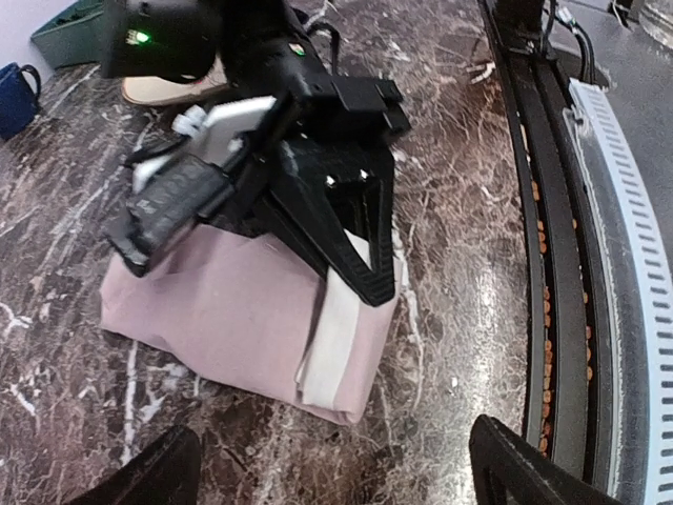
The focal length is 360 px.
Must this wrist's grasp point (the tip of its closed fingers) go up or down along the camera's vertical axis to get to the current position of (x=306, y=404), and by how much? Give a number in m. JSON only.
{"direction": "down", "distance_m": 0.021}

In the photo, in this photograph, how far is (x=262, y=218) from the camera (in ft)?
0.609

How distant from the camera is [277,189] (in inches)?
6.40

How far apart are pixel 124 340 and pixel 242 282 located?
89mm

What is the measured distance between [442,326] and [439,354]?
0.62 inches

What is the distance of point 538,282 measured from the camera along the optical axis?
19.4cm

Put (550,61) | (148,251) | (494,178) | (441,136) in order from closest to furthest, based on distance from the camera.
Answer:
(148,251) → (494,178) → (441,136) → (550,61)

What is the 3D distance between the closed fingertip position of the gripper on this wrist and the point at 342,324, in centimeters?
7.3

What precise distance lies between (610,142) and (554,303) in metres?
0.186

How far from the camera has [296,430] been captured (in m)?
0.168

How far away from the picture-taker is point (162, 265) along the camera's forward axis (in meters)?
0.216

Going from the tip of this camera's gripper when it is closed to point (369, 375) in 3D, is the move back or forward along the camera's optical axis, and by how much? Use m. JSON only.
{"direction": "forward", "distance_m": 0.065}

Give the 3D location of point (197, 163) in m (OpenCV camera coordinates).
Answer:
(-0.053, -0.037, 0.137)

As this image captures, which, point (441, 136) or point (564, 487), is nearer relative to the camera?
point (564, 487)

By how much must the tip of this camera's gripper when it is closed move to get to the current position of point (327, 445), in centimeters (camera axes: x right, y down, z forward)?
(-0.2, 4.1, 7.0)

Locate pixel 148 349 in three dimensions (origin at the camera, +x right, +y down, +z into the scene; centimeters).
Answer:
(-10.9, 5.9, 19.7)

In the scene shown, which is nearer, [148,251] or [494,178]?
[148,251]

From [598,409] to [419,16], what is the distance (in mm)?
462

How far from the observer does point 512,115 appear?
272 millimetres

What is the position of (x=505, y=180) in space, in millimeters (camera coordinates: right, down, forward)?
(129, -53, 236)

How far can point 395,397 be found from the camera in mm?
172

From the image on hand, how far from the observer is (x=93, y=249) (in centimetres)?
24.0

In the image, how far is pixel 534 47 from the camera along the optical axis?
0.319 metres

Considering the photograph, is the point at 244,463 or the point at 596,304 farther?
the point at 596,304

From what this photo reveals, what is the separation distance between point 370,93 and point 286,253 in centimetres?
10.2

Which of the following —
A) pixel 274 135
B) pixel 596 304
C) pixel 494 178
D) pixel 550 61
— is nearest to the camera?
pixel 274 135

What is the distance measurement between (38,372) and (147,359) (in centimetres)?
10.1
